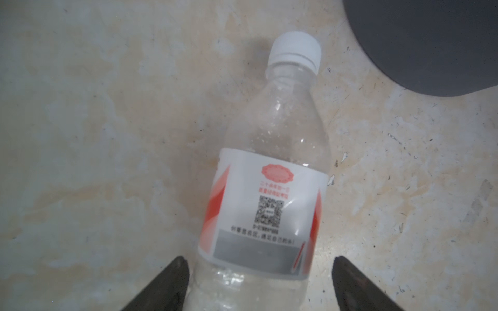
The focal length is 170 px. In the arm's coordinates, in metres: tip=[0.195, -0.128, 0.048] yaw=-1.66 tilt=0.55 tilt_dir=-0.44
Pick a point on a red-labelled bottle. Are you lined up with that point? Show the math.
Red-labelled bottle: pixel (269, 193)
Where the gripper would land: (241, 232)
Gap right in the image ≈ 0.006 m
Gap up in the image ≈ 0.034 m
Image right, in the arm's axes = (cos(yaw), sin(yaw)) = (cos(-1.66), sin(-1.66)) = (-0.089, -0.996)
Image up, in the arm's axes = (-sin(yaw), cos(yaw)) = (0.996, -0.089)
Move = gap right × image right + gap up × image up = 0.006 × (-0.089, -0.996) + 0.034 × (0.996, -0.089) = (0.033, -0.009) m
Goal = tip + move = (0.195, -0.128) + (0.033, -0.009) = (0.228, -0.137) m
Length of the move = √(0.033² + (-0.009)²) = 0.034 m
Lined up (within 0.02 m)? 0.034 ≥ 0.02, so no
